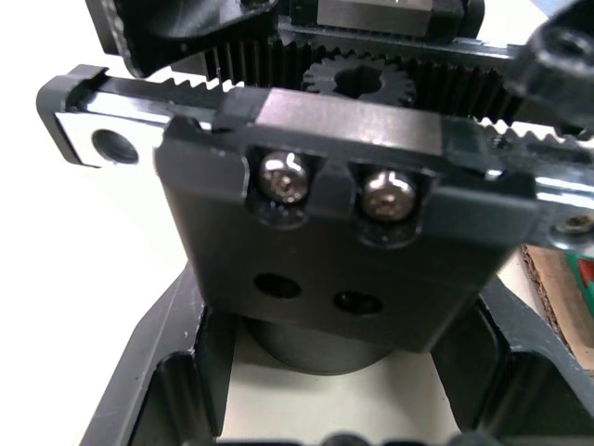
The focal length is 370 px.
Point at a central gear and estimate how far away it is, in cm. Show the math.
Location: (354, 76)
Edge pixels: (309, 69), (415, 86)
Apparent size = √((415 - 309)² + (86 - 69)²) = 107 px
Real size ≈ 1.5 cm
Distance from the camera = focal length · real size / apparent size = 370 · 1.5 / 107 = 5.2 cm
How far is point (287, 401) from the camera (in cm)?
7.9
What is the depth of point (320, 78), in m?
0.05
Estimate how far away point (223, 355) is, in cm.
7.0
